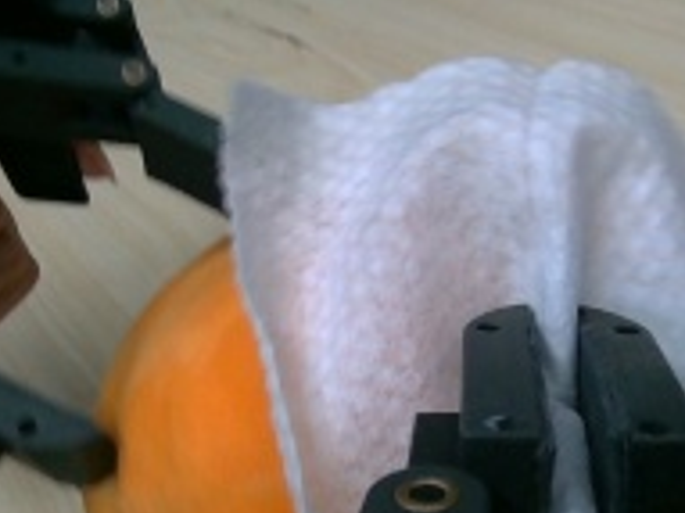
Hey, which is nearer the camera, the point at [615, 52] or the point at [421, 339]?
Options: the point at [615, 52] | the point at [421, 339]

the point at [421, 339]

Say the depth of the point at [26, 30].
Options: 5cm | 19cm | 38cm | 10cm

19cm

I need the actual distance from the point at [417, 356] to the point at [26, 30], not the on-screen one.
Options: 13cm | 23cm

13cm

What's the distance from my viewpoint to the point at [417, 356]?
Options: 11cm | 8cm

11cm

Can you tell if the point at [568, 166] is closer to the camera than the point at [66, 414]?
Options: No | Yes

Yes

